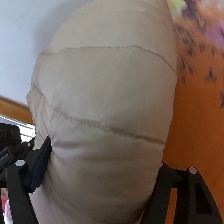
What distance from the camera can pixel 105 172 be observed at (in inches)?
2.54

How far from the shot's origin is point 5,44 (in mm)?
288

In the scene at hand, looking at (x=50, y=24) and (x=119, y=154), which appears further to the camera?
(x=50, y=24)

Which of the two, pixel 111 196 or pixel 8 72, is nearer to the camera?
pixel 111 196

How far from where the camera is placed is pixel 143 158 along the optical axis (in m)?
0.07

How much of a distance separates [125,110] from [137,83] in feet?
0.06

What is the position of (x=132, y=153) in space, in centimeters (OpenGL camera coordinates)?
(1.1, -2.2, -6.5)

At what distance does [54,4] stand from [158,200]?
1.515 feet

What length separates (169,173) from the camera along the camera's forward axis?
0.08m

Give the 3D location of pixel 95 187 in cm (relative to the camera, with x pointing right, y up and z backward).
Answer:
(-0.8, -4.2, -6.4)

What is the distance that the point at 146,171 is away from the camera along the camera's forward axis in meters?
0.07

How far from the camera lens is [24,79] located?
0.40 m

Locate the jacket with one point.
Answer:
(107, 102)

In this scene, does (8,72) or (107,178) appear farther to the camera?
(8,72)

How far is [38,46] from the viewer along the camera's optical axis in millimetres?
338

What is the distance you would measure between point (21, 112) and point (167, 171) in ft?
1.98

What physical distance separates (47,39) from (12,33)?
13.2cm

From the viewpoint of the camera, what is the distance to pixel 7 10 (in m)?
0.21
